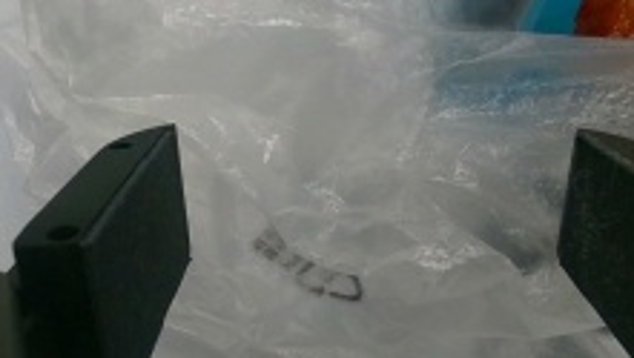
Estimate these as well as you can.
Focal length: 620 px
How much distance lies between point (142, 64) and point (526, 299), point to point? I need it in millimeters. Leave out the unit.
102
Given point (81, 124) and point (104, 287), return the one farther from the camera.
point (81, 124)
Which sits further from the lens, point (314, 70) or point (526, 299)?
point (314, 70)
Judging by depth only, is point (317, 276) nearer to the viewer than point (142, 64)? (yes/no)
Yes.
what is distance between point (314, 70) and point (150, 107)
I need it in millimeters. Leave out the unit.
40
Checking: how far is point (150, 107) from my camera right now? I need it in millimeters. Leave out the unit.
148
What's the distance between point (317, 276) and point (81, 124)? I need it in millimeters. Leave out the unit.
67
